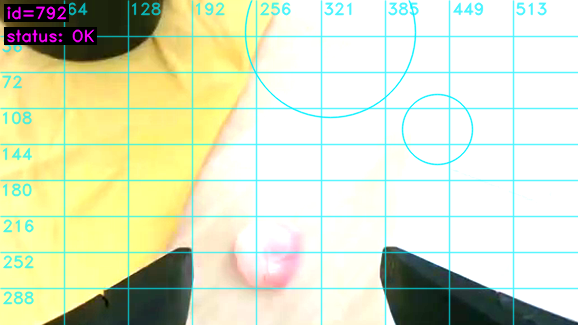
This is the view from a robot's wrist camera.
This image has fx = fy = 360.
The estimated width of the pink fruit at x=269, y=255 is 2.8 cm.
